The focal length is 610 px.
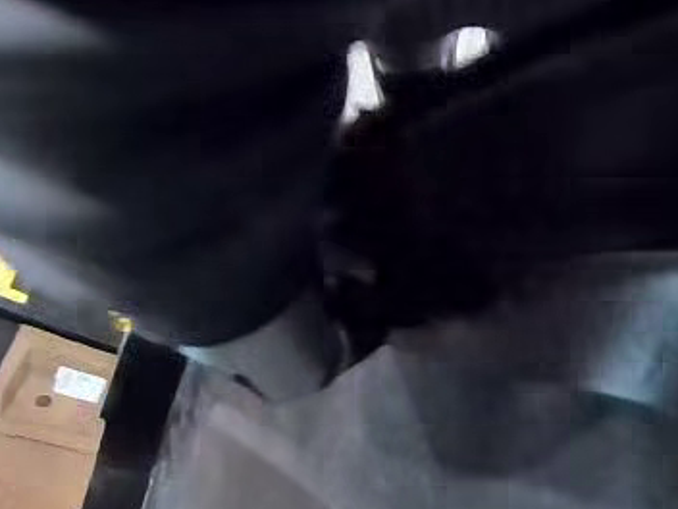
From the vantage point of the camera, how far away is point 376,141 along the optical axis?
0.091 meters

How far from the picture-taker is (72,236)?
0.193 feet

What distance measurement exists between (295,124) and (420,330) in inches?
3.03

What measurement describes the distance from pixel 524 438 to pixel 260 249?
0.071 m

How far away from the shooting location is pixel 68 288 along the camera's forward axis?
66mm

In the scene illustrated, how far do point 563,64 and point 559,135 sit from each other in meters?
0.011

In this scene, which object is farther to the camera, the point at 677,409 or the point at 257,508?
the point at 257,508

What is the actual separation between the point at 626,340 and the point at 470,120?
4.7cm

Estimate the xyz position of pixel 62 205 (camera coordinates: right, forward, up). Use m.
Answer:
(-0.023, 0.056, 0.004)

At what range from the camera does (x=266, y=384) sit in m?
0.093

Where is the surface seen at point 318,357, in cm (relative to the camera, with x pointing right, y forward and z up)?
(-0.3, 9.3, -1.6)

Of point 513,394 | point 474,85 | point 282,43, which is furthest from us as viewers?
point 513,394

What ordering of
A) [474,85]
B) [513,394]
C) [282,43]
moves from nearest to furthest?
[282,43]
[474,85]
[513,394]

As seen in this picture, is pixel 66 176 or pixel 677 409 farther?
pixel 677 409

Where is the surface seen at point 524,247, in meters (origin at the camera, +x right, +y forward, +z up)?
(0.032, 0.101, 0.001)

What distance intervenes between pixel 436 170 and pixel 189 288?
0.042 metres

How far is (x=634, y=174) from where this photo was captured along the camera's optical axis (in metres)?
0.086

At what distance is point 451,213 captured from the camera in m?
0.098

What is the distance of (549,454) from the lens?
106 millimetres

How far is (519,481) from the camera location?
109 mm

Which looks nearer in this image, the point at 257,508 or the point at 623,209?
the point at 623,209

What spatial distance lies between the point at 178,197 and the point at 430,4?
3.7 cm

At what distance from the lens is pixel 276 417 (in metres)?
0.185
